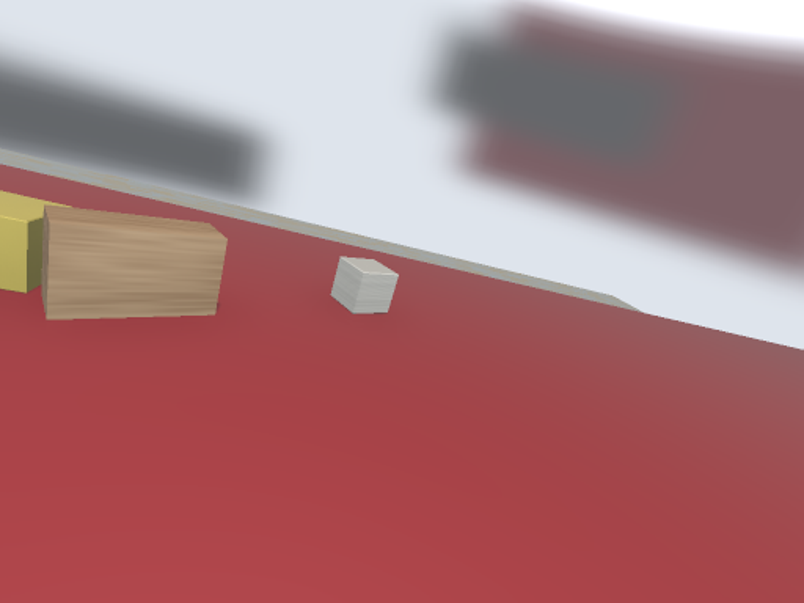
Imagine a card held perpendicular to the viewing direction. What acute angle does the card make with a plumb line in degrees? 18
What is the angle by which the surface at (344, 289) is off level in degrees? 90
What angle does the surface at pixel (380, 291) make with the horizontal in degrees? 90
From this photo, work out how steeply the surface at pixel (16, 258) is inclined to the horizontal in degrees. 90
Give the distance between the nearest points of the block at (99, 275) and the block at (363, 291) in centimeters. 9.0
